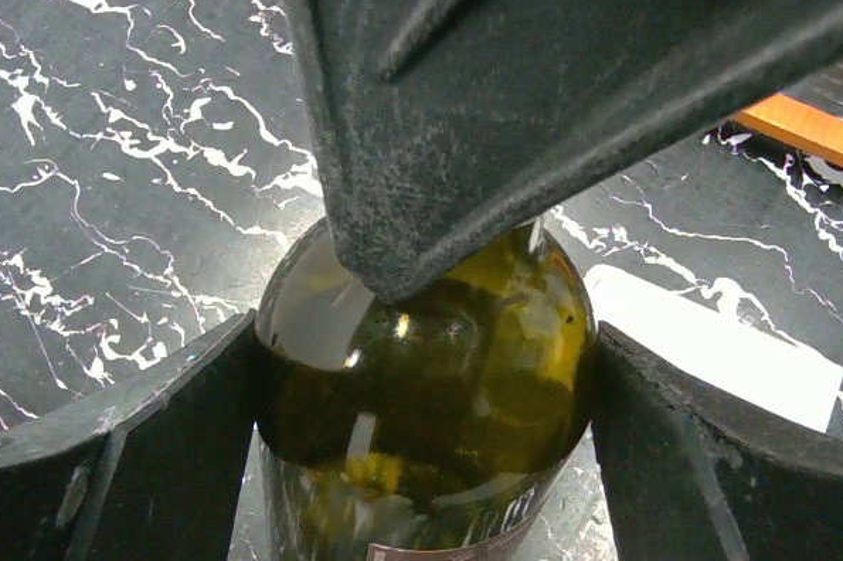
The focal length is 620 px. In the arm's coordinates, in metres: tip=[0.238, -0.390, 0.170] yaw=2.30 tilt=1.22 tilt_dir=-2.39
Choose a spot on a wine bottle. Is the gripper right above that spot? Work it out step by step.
Wine bottle: at (424, 393)
Spot straight below the gripper: (422, 333)
Error right in the image: about 0.003 m
Error up in the image: about -0.020 m
Image right, in the arm's axes = (cos(yaw), sin(yaw)) = (cos(2.30), sin(2.30)) = (-0.666, 0.746)
Image up, in the arm's axes = (-sin(yaw), cos(yaw)) = (-0.746, -0.666)
Move = error right * image right + error up * image up = 0.003 * (-0.666, 0.746) + (-0.020) * (-0.746, -0.666) = (0.013, 0.016) m
Target = tip + move = (0.238, -0.390) + (0.013, 0.016) = (0.251, -0.374) m
Distance to move = sqrt(0.013^2 + 0.016^2) = 0.021 m
Lined up (within 0.02 m)? 0.021 >= 0.02, so no
